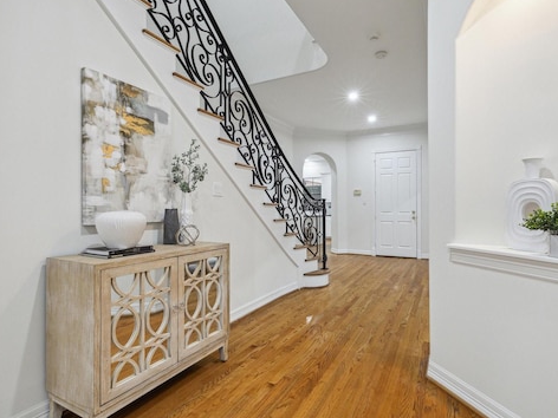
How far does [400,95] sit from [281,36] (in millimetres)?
1918

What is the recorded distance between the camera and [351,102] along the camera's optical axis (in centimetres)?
499

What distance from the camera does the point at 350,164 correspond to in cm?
715

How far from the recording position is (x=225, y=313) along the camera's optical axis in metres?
2.19

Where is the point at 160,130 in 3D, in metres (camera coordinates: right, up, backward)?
(-0.82, 0.55, -2.22)

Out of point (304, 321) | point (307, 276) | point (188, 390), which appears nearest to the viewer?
point (188, 390)

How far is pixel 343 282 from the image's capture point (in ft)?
14.6

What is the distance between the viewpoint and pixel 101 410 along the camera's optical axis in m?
1.39

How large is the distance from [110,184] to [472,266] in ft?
6.96

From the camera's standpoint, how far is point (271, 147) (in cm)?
386

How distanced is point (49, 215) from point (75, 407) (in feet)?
3.04

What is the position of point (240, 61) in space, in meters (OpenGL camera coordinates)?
(-0.56, 2.15, -4.65)

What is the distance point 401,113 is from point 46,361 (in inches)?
228

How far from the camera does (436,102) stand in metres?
1.97

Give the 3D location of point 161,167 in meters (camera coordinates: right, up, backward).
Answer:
(-0.82, 0.29, -2.23)

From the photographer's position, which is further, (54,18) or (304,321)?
(304,321)

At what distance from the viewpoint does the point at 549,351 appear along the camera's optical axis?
1.31 metres

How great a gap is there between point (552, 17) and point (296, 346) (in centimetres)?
250

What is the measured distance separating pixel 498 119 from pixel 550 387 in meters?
1.35

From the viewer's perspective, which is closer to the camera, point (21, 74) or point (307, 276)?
point (21, 74)

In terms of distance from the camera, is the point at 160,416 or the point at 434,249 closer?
the point at 160,416

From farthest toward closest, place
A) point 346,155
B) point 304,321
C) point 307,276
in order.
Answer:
point 346,155
point 307,276
point 304,321

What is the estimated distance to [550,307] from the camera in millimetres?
1317
